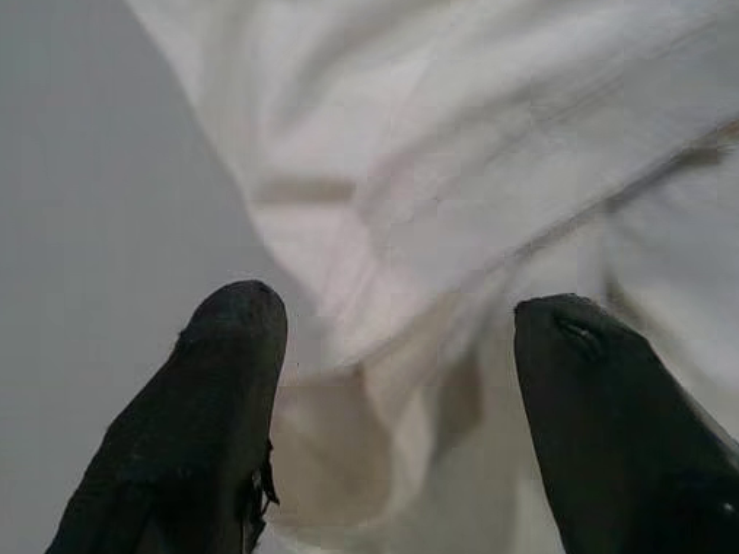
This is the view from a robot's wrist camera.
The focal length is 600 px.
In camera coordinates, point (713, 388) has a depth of thirteen centimetres.
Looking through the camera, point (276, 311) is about ten centimetres away.
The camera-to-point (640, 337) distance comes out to eight centimetres.
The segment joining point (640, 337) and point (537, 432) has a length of two centimetres.
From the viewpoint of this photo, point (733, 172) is twelve centimetres away.
